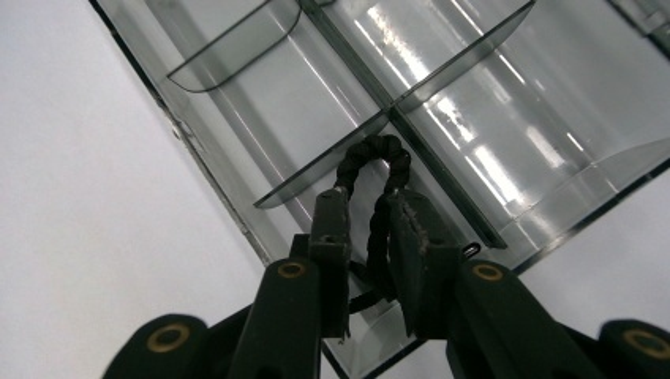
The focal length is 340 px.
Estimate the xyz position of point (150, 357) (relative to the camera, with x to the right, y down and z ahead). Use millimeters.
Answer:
(-27, 25, 50)

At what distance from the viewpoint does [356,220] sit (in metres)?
0.137

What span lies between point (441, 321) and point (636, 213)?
4.33 inches

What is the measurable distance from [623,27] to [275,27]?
139 millimetres

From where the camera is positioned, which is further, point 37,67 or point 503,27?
point 37,67

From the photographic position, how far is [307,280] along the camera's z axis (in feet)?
0.210

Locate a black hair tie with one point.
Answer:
(378, 169)

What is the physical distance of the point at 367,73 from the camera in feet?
0.463

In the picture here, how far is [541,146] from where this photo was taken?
13.3 cm

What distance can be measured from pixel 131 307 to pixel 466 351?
141 mm

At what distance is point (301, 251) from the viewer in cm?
7.9

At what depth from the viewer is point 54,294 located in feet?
0.496

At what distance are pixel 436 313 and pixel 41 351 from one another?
17.5 cm

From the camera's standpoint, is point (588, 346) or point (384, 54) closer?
point (588, 346)

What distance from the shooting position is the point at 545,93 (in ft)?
0.441

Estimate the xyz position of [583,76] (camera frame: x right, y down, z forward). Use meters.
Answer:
(0.098, -0.044, 0.134)

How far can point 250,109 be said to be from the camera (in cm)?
14.7
